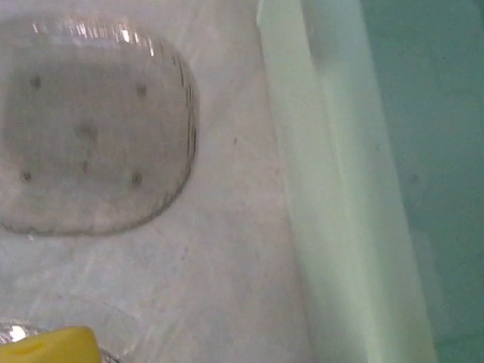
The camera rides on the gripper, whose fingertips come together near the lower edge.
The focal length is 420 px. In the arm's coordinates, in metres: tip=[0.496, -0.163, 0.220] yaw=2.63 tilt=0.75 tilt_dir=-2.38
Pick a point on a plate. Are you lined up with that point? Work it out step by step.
Plate: pixel (83, 127)
Spot straight below the gripper: (223, 315)
Error right in the image ≈ -0.097 m
Error up in the image ≈ 0.119 m
Image right, in the arm's axes = (cos(yaw), sin(yaw)) = (cos(2.63), sin(2.63)) = (-0.872, 0.490)
Image up, in the arm's axes = (-sin(yaw), cos(yaw)) = (-0.490, -0.872)
Move = error right × image right + error up × image up = -0.097 × (-0.872, 0.490) + 0.119 × (-0.490, -0.872) = (0.026, -0.151) m
Goal = tip + move = (0.496, -0.163) + (0.026, -0.151) = (0.522, -0.314) m
Distance to move = √(0.026² + (-0.151)²) = 0.153 m
Lined up (within 0.02 m)? 0.153 ≥ 0.02, so no
